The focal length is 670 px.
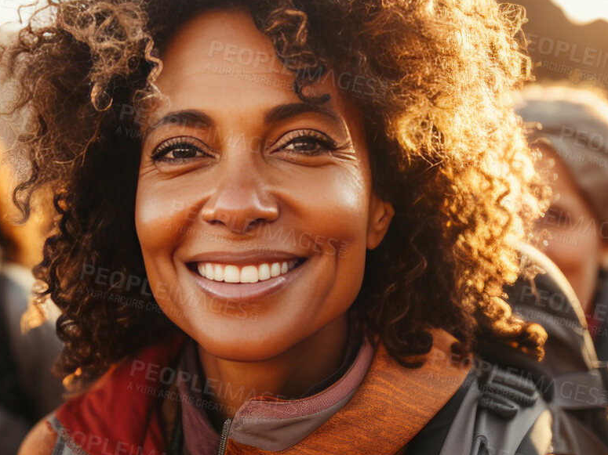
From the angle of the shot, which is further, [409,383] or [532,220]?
[532,220]

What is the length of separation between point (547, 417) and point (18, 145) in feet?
4.88

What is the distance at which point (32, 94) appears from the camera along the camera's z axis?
1691 millimetres

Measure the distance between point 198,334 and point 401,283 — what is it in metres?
0.50

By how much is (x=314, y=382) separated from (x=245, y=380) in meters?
0.17

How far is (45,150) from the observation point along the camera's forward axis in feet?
5.56

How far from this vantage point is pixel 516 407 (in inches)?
54.0

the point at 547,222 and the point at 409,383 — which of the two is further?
the point at 547,222

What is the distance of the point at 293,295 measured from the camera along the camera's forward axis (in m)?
1.36

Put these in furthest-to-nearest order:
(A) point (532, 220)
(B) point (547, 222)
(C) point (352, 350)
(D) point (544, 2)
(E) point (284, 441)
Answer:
(D) point (544, 2) > (B) point (547, 222) > (A) point (532, 220) > (C) point (352, 350) > (E) point (284, 441)

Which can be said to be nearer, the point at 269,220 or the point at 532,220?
the point at 269,220

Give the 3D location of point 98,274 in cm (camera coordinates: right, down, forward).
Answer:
(-56, 13, 175)

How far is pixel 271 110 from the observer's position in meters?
1.38

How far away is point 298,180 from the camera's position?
138 cm

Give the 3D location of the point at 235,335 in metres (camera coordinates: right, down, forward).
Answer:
(-0.14, 0.22, 1.35)

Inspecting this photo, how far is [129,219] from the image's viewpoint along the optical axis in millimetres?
1776

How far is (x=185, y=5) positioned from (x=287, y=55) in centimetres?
32

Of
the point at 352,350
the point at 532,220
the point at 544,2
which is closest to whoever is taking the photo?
the point at 352,350

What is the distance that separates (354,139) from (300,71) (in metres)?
0.20

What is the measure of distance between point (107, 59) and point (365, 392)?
3.02 ft

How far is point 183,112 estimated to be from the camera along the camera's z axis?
1.40 m

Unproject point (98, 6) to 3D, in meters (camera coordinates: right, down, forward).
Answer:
(-0.49, -0.52, 1.56)

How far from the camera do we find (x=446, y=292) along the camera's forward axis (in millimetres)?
1634
